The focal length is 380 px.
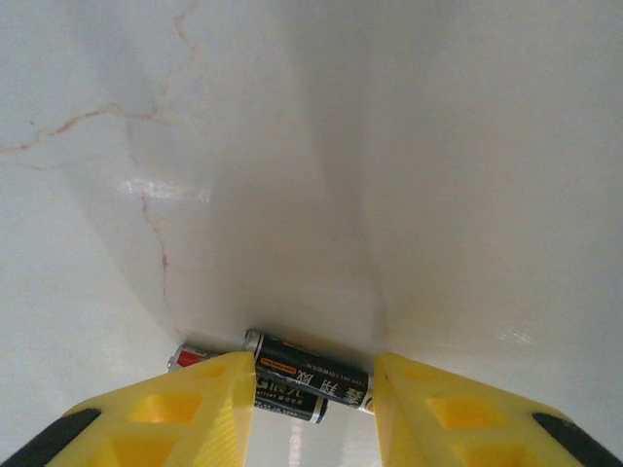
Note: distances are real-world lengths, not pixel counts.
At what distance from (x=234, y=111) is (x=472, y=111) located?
0.042 meters

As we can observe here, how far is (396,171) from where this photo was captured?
7.3cm

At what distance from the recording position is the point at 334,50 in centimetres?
6.2

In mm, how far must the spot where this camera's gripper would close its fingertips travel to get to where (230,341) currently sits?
25

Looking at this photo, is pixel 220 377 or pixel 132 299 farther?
pixel 132 299

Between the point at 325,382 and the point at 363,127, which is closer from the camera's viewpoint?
the point at 363,127

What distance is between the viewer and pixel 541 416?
62 millimetres

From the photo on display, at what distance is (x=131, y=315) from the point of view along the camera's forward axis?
102 millimetres

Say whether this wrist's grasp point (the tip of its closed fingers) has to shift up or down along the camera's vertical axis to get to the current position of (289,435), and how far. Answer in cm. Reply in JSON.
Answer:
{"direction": "down", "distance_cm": 3.3}

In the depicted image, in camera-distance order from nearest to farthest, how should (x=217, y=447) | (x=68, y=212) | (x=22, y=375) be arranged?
1. (x=217, y=447)
2. (x=68, y=212)
3. (x=22, y=375)

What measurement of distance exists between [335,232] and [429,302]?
2.9 cm

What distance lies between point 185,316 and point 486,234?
0.075 metres

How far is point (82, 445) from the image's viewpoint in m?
0.054

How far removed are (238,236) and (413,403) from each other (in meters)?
0.048

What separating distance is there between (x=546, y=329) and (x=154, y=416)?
0.290 feet

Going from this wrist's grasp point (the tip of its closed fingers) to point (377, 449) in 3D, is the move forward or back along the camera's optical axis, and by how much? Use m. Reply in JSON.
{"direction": "forward", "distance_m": 0.032}

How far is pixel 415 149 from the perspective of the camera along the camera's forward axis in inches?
2.76

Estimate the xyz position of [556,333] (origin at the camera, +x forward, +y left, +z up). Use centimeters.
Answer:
(9.1, -5.9, -2.4)

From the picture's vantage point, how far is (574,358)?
9.5cm

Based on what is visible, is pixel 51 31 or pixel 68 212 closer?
pixel 51 31

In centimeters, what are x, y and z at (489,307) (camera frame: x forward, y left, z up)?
(8.9, -4.2, -1.7)

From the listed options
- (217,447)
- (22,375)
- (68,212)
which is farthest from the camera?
(22,375)

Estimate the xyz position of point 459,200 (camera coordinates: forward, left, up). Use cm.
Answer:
(7.5, -2.9, 0.6)

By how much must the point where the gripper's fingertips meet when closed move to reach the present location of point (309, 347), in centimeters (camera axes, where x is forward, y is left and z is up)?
(0.7, 0.2, 0.3)

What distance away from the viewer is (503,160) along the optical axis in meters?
0.069

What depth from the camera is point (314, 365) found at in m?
0.097
